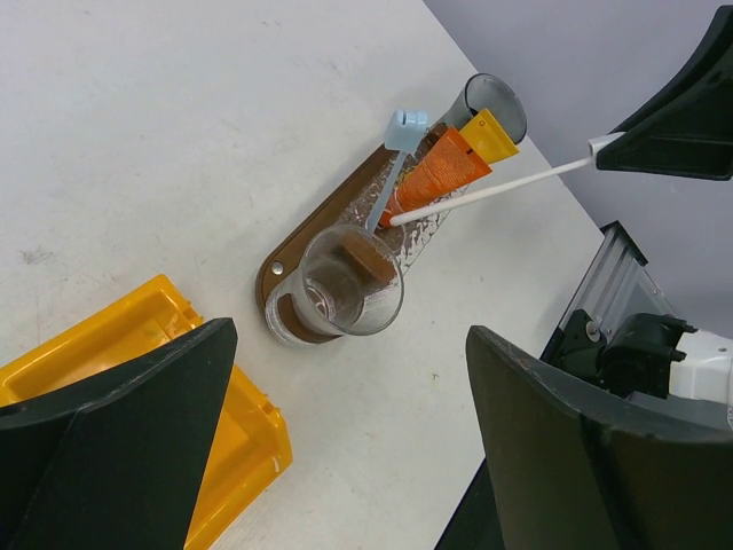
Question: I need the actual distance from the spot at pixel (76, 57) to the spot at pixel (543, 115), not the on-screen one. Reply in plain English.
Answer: As the crow flies, the spot at pixel (76, 57) to the spot at pixel (543, 115) is 62.5 cm.

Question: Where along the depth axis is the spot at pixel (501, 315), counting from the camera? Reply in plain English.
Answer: The spot at pixel (501, 315) has a depth from the camera of 57.2 cm.

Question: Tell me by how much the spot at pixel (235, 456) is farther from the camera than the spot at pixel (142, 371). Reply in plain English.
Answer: The front-to-back separation from the spot at pixel (142, 371) back to the spot at pixel (235, 456) is 27.8 cm.

